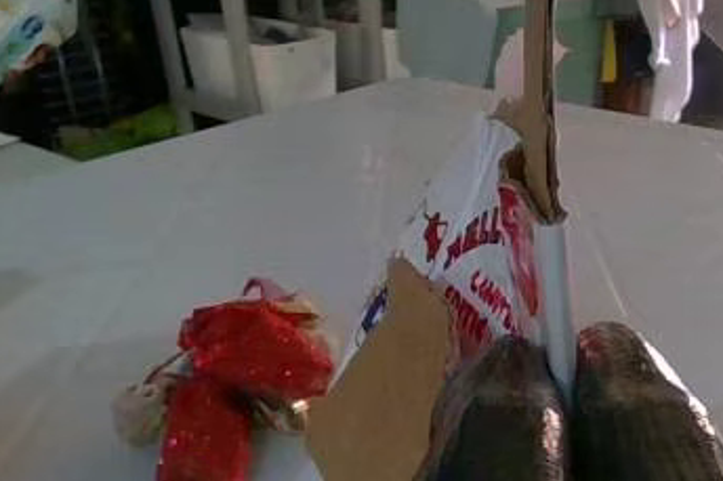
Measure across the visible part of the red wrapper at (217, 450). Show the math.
Physical span ~ 2.6 cm
Endpoints: (161, 442), (251, 455)
Apparent span = sqrt((251 - 161)**2 + (455 - 442)**2) = 91 px
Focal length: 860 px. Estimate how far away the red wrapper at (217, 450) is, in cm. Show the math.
Depth = focal length * physical span / apparent span = 860 * 2.6 / 91 = 24.6 cm
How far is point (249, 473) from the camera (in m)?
0.274
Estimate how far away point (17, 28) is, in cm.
156.4
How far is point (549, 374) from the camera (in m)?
0.083
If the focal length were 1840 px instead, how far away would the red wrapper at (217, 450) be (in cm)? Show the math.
Depth = focal length * physical span / apparent span = 1840 * 2.6 / 91 = 52.6 cm
